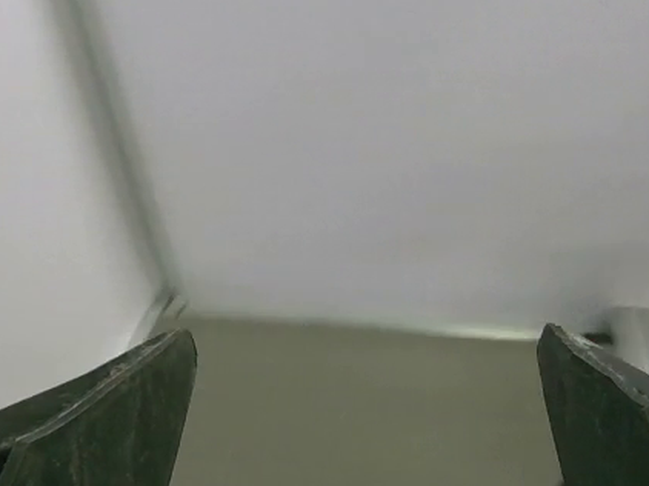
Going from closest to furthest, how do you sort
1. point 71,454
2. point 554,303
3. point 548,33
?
point 71,454, point 548,33, point 554,303

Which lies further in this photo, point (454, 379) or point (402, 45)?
point (454, 379)

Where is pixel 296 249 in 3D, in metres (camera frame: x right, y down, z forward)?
(-0.043, 0.011, 0.935)

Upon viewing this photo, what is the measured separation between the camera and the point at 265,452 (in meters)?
0.770

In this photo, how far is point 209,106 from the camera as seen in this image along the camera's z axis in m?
0.812

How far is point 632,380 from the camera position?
10.0 centimetres

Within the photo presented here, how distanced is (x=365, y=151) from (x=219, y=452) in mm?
440

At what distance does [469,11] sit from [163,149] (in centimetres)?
45.3

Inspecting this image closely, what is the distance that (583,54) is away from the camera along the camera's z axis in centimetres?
67.7

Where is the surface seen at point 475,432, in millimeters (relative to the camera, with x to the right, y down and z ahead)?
(197, 246, 759)

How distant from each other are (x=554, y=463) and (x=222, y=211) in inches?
22.71

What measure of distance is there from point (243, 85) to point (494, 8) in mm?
320

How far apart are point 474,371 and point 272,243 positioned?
0.358 metres

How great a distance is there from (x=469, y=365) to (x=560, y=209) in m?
0.253

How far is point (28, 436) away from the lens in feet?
0.274

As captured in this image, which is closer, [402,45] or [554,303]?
[402,45]

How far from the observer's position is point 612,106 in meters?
0.708

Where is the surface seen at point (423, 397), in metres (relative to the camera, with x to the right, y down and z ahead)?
(0.137, 0.212, 0.812)

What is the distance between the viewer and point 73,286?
2.705 feet

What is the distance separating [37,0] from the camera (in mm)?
721

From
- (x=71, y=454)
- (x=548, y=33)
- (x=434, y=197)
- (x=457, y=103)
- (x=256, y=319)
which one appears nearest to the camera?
(x=71, y=454)

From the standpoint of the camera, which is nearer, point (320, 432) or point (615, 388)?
point (615, 388)

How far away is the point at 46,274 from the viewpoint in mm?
772
